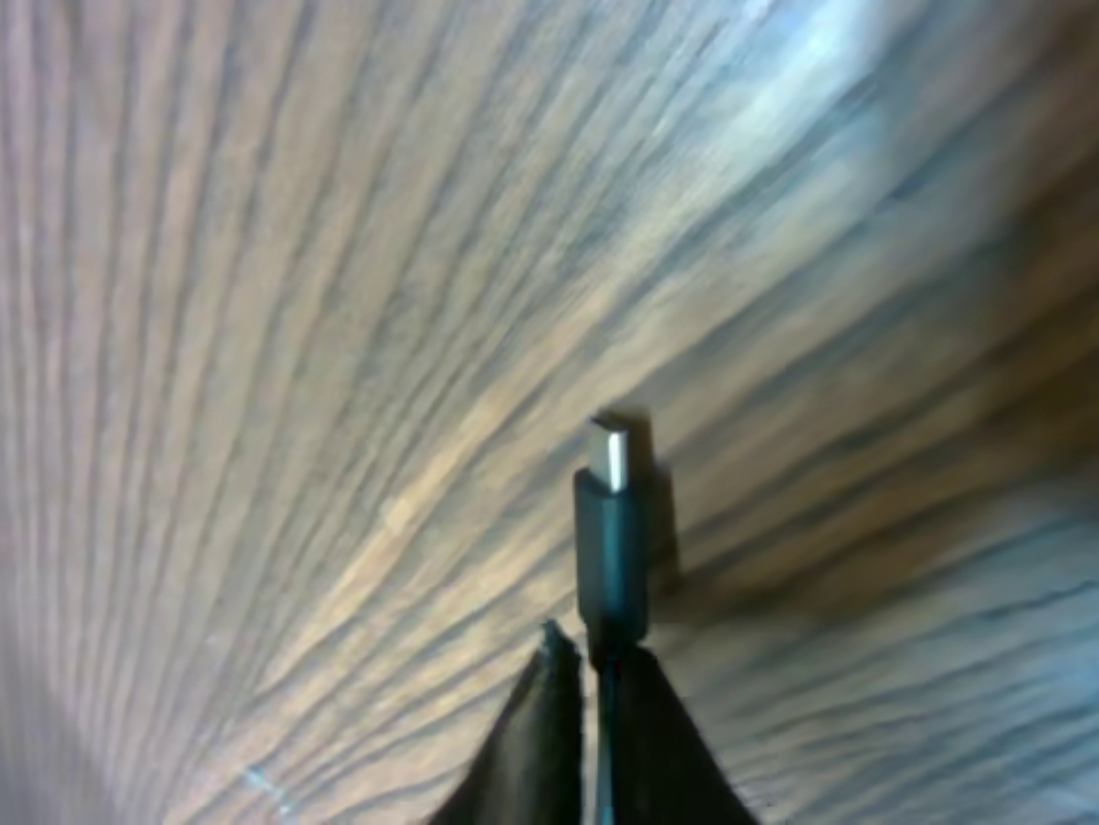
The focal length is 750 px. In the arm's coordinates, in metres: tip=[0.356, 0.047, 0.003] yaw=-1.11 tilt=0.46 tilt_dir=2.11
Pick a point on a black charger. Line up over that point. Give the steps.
Black charger: at (614, 548)
Spot straight below the gripper: (650, 623)
Error right in the image ≈ -0.003 m
Error up in the image ≈ 0.015 m
Image right, in the arm's axes = (cos(yaw), sin(yaw)) = (cos(-1.11), sin(-1.11)) = (0.445, -0.896)
Image up, in the arm's axes = (-sin(yaw), cos(yaw)) = (0.896, 0.445)
Move = error right × image right + error up × image up = -0.003 × (0.445, -0.896) + 0.015 × (0.896, 0.445) = (0.012, 0.009) m
Target = tip + move = (0.356, 0.047) + (0.012, 0.009) = (0.368, 0.056) m
Distance to move = √(0.012² + 0.009²) = 0.015 m
Lined up before moving (within 0.02 m)? 0.015 < 0.02, so yes
